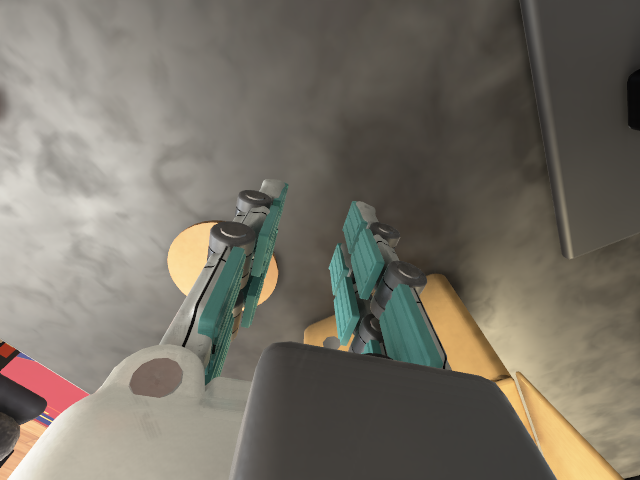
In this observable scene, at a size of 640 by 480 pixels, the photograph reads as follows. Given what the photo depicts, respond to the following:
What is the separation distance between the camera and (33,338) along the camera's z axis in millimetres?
277

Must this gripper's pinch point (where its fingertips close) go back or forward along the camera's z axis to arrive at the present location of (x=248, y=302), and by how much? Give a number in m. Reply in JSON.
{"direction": "back", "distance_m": 0.035}

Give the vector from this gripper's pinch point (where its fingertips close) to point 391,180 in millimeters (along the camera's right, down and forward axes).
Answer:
(57, -46, 54)

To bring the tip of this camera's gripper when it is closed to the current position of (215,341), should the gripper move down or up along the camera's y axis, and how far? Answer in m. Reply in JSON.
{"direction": "down", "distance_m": 0.021}

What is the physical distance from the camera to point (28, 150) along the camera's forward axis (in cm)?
19.1

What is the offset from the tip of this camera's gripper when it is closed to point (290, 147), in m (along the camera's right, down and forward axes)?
(-0.015, -0.066, 0.042)

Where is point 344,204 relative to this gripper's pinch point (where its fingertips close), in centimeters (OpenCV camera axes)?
(2.4, -3.0, 6.3)

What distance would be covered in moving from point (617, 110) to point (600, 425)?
415 mm

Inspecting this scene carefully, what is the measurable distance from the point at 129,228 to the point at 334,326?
185mm

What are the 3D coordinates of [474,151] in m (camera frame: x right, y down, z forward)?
(0.106, -0.061, 0.195)

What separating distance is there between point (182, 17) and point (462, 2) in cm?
15.5

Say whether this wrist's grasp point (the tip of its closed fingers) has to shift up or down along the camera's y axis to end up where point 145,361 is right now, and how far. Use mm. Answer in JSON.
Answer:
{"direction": "down", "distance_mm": 18}

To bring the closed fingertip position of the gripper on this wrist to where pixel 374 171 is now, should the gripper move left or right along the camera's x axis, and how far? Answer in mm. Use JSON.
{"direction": "right", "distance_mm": 44}

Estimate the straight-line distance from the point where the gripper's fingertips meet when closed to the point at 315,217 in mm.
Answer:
71

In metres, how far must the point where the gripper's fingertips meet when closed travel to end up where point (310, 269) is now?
0.09

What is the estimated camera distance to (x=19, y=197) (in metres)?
0.21

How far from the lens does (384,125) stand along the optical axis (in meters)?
0.19

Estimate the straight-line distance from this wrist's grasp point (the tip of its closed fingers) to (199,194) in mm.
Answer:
107

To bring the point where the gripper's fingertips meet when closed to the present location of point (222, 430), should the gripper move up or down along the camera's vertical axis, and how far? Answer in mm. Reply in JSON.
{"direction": "down", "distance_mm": 25}

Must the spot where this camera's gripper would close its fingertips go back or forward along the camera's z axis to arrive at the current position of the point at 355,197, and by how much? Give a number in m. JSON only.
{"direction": "forward", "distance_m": 0.060}
